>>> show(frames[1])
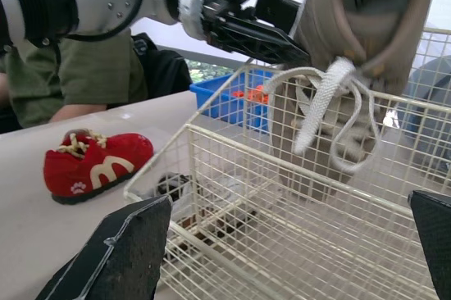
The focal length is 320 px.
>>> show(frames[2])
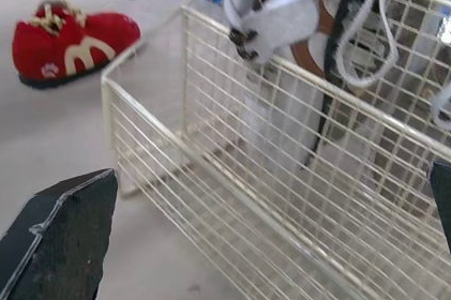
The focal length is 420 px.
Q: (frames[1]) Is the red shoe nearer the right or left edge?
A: left
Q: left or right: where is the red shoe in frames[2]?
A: left
